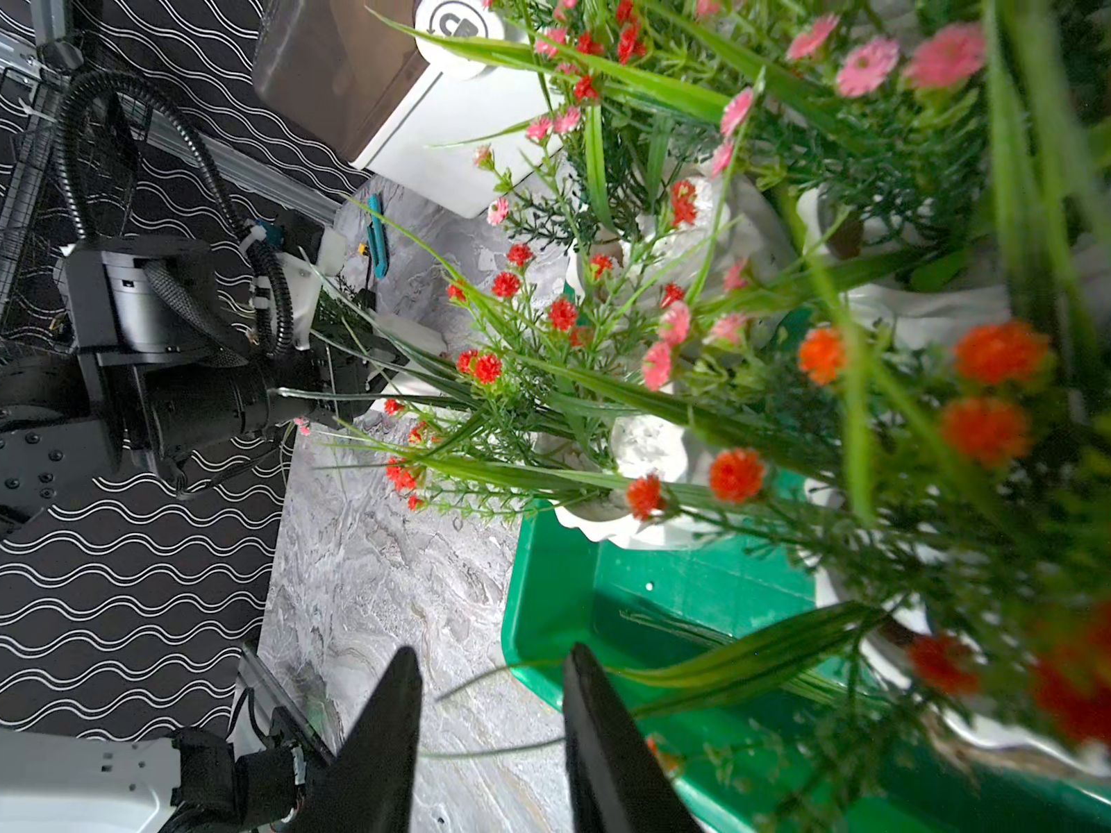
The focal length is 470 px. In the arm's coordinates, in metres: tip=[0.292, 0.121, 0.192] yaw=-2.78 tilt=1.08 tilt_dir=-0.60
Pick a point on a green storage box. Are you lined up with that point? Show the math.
Green storage box: pixel (595, 594)
Spot straight below the gripper: (794, 632)
Error right in the picture: about -0.108 m
Error up in the picture: about 0.014 m
Picture right, in the arm's axes = (cos(yaw), sin(yaw)) = (cos(-2.78), sin(-2.78)) = (-0.935, -0.354)
Picture up, in the arm's axes = (-sin(yaw), cos(yaw)) = (0.354, -0.935)
Move = error right * picture right + error up * picture up = -0.108 * (-0.935, -0.354) + 0.014 * (0.354, -0.935) = (0.106, 0.025) m
New position = tip + move = (0.292, 0.121) + (0.106, 0.025) = (0.398, 0.146) m
Distance to move = sqrt(0.106^2 + 0.025^2) = 0.109 m
Lined up (within 0.02 m)? 0.109 >= 0.02, so no
